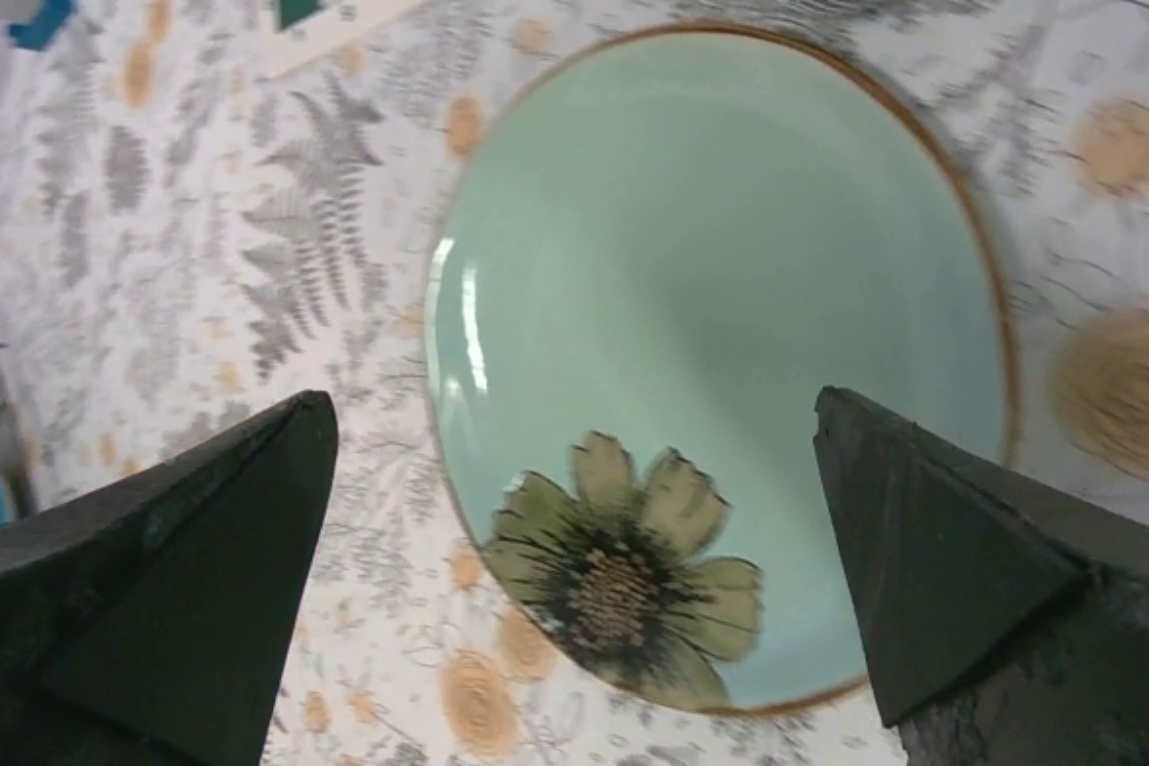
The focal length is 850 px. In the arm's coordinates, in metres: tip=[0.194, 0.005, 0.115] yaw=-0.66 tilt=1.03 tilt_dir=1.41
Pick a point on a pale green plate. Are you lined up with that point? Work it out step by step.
Pale green plate: pixel (720, 356)
Spot straight below the gripper: (830, 363)
Error right in the picture: about -0.036 m
Error up in the picture: about 0.000 m
Picture right, in the arm's axes = (cos(yaw), sin(yaw)) = (cos(-0.66), sin(-0.66)) = (0.790, -0.613)
Picture up, in the arm's axes = (-sin(yaw), cos(yaw)) = (0.613, 0.790)
Move = error right * picture right + error up * picture up = -0.036 * (0.790, -0.613) + 0.000 * (0.613, 0.790) = (-0.028, 0.022) m
Target = tip + move = (0.194, 0.005) + (-0.028, 0.022) = (0.166, 0.027) m
Length of the move = sqrt((-0.028)^2 + 0.022^2) = 0.036 m
Lined up (within 0.02 m)? 0.036 >= 0.02, so no
